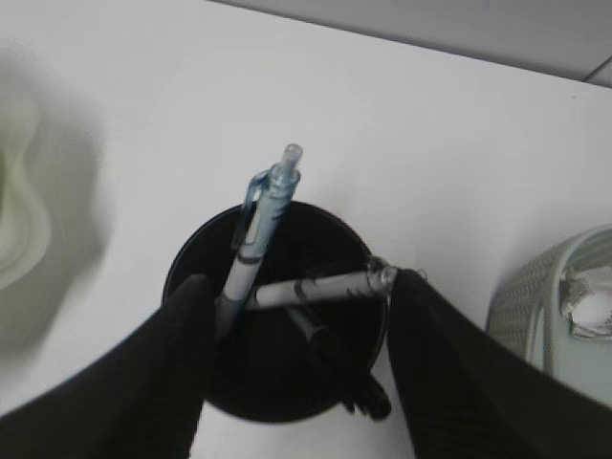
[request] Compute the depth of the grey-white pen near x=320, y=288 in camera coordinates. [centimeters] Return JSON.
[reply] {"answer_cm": 18.0}
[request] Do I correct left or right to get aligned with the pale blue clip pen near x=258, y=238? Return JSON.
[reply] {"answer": "left"}
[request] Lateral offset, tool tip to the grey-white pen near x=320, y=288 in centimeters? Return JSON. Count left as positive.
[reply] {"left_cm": -0.7}
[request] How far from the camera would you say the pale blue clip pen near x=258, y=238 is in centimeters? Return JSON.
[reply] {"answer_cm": 17.5}
